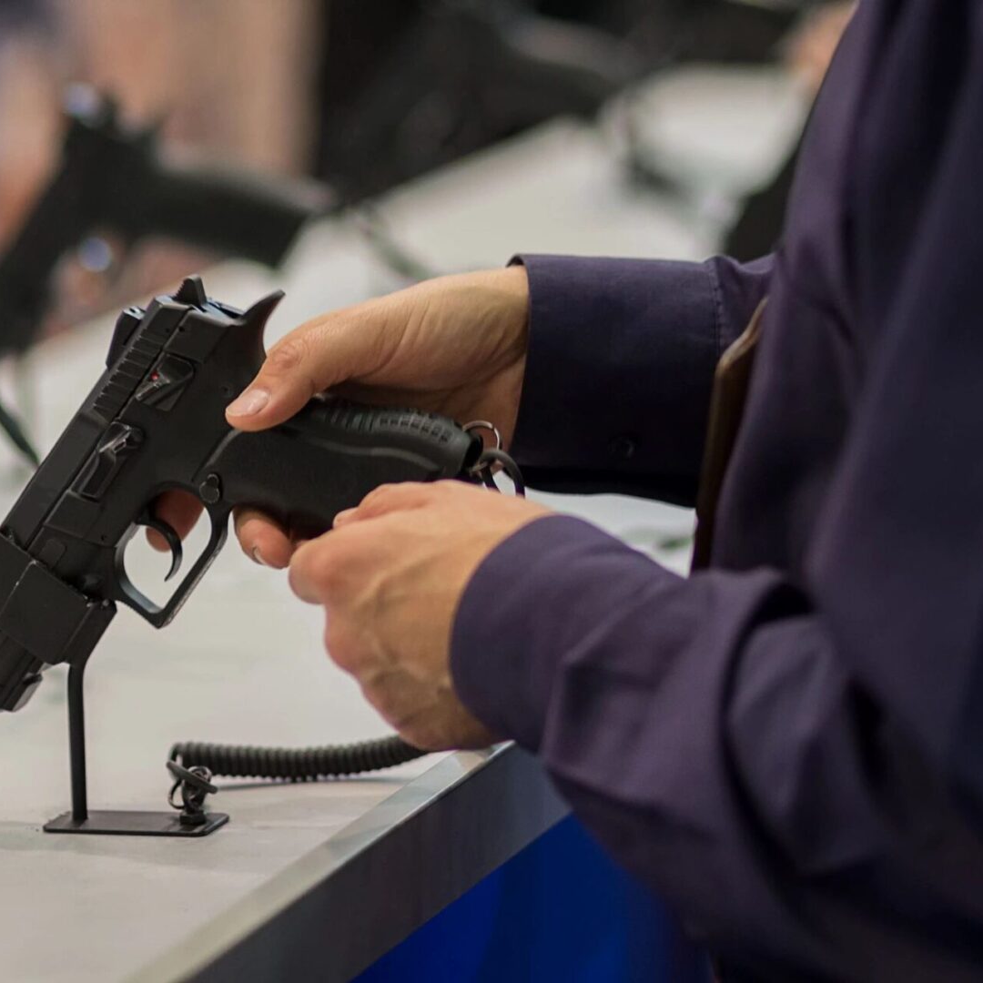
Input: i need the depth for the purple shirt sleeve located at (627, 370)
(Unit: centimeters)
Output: 101.4 centimeters
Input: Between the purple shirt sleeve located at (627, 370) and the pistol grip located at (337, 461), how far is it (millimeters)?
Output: 135 millimeters
